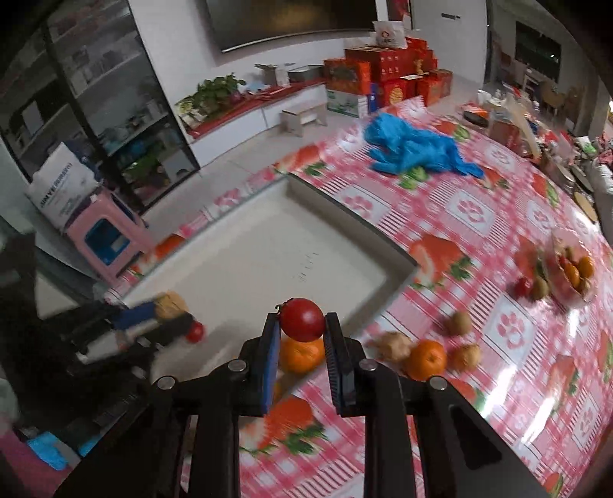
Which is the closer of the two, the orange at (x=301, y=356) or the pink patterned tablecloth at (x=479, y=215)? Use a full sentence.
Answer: Of the orange at (x=301, y=356) and the pink patterned tablecloth at (x=479, y=215), nearest the camera position is the orange.
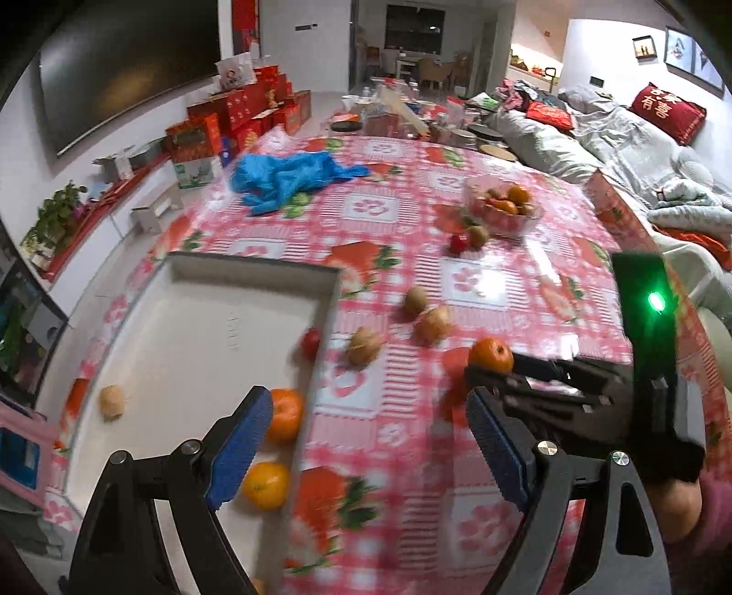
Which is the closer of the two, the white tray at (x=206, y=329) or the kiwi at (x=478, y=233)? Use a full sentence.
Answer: Of the white tray at (x=206, y=329) and the kiwi at (x=478, y=233), nearest the camera position is the white tray.
